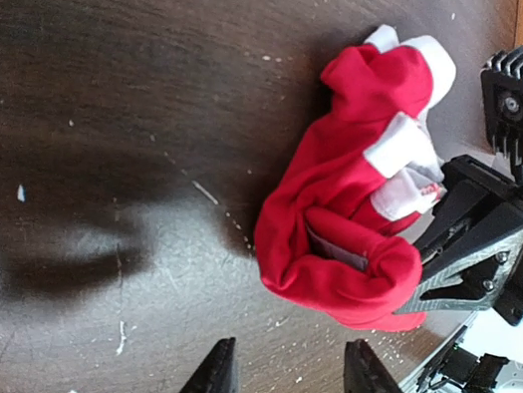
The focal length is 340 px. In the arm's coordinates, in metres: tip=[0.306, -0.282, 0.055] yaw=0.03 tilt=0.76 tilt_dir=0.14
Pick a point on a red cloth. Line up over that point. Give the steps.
Red cloth: at (328, 183)
Going straight down, the gripper lands at: (214, 286)
Offset right in the picture ~ 0.040 m
Offset up in the picture ~ 0.039 m
Picture right, in the arm's axes = (cos(yaw), sin(yaw)) = (cos(0.03), sin(0.03)) = (1.000, 0.030)
Picture up, in the arm's axes = (-sin(yaw), cos(yaw)) = (-0.030, 1.000)
Move = offset right * picture right + offset up * picture up = 0.040 * (1.000, 0.030) + 0.039 * (-0.030, 1.000) = (0.039, 0.040) m
Target = tip + move = (0.306, -0.282) + (0.039, 0.040) = (0.345, -0.242) m
Length of the move = sqrt(0.039**2 + 0.040**2) = 0.056 m
Lined up already (within 0.02 m)? 0.056 >= 0.02, so no
